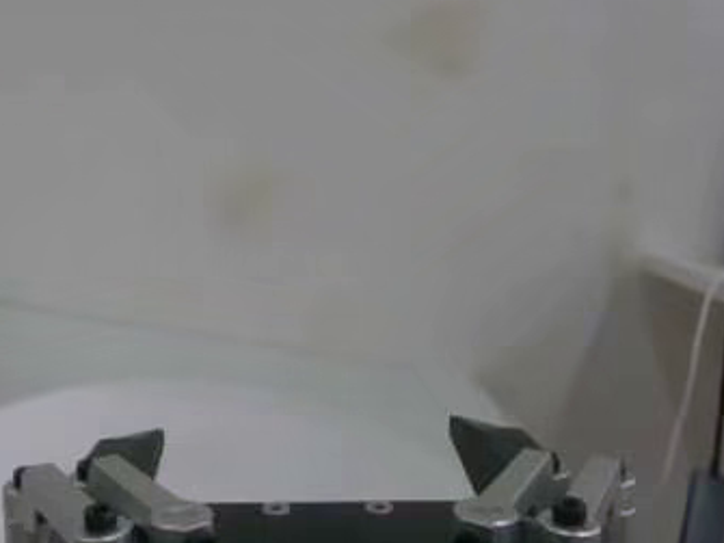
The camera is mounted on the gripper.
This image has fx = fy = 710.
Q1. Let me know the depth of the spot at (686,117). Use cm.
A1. It's 73.8 cm away.

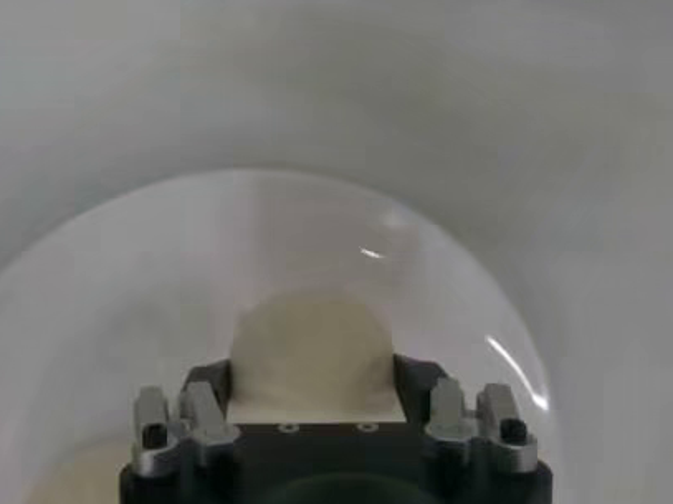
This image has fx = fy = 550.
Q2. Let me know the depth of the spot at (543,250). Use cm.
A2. It's 31.6 cm away.

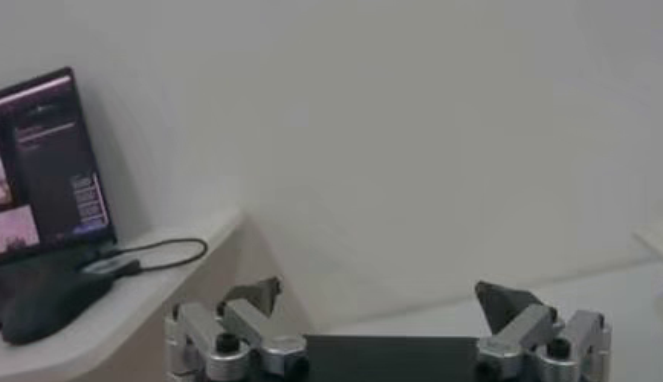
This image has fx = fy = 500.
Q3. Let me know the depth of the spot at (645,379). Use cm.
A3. It's 46.0 cm away.

